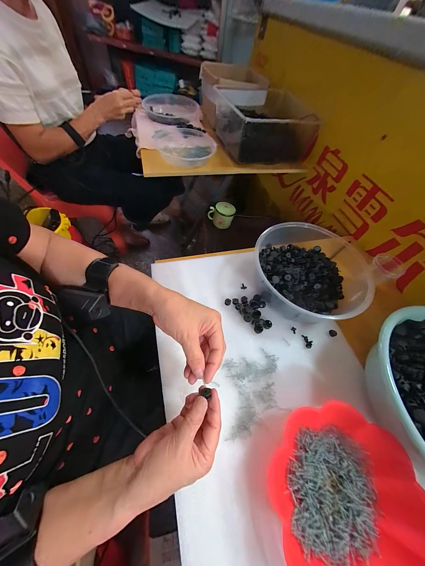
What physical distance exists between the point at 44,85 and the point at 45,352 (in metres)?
0.862

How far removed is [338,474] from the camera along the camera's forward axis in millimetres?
284

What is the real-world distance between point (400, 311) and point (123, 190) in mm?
1224

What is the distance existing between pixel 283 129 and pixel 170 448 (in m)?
1.022

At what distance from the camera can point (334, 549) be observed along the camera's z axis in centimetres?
24.2

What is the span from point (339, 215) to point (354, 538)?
78.4cm

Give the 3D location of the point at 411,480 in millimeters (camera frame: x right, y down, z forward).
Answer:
(273, 271, 265)

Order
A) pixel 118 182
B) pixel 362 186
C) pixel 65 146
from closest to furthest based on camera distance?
pixel 362 186 < pixel 65 146 < pixel 118 182

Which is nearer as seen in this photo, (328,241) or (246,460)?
(246,460)

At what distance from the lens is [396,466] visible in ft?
0.910

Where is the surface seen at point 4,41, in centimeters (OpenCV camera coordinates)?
(-55.0, -63.7, 51.0)

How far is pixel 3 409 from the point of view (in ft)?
0.571

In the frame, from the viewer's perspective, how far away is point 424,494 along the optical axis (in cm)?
25.5

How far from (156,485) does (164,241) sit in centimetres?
130.8

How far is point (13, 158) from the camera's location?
800mm

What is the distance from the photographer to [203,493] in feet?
0.891

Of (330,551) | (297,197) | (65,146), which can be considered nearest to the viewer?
(330,551)

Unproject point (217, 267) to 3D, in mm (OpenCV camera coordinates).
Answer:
(12, -40, 502)

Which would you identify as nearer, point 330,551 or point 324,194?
point 330,551

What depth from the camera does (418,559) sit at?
23.4cm

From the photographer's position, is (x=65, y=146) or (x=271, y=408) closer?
(x=271, y=408)

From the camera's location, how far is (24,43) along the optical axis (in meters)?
0.565

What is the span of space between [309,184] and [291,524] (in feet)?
3.242
